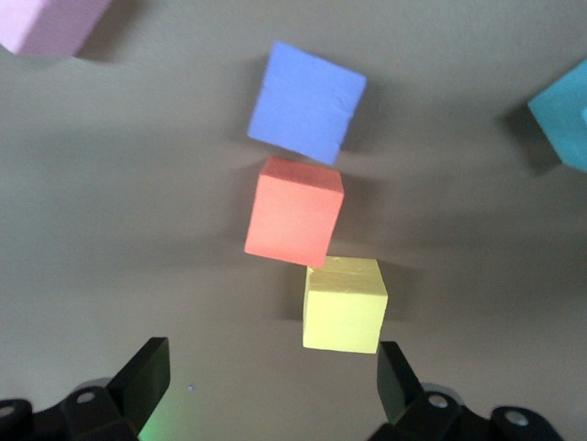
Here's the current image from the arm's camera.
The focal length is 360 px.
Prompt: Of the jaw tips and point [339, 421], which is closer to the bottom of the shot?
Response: Point [339, 421] is nearer the bottom of the shot than the jaw tips.

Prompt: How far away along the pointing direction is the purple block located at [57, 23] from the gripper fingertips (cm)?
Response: About 8.1 centimeters.

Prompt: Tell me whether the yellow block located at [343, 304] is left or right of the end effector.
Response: I'd say right.

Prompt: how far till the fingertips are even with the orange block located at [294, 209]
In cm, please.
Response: Roughly 9.0 centimeters.

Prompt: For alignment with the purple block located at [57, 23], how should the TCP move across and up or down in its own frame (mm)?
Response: It's 145 millimeters to the left and 186 millimeters up in the gripper's frame.

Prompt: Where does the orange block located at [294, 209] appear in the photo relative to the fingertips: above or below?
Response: The orange block located at [294, 209] appears above the fingertips in the photo.

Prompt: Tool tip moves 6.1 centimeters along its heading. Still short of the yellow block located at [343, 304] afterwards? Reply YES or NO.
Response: YES

